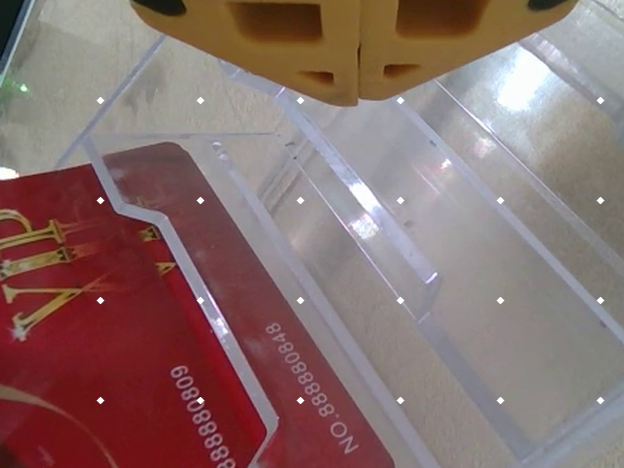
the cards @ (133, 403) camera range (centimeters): 9
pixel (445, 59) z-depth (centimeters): 8
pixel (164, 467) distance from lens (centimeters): 8
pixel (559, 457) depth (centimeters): 10
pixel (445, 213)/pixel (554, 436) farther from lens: pixel (445, 213)
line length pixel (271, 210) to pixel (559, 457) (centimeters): 10
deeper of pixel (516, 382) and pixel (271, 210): pixel (271, 210)
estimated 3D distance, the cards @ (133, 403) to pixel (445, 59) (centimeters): 7
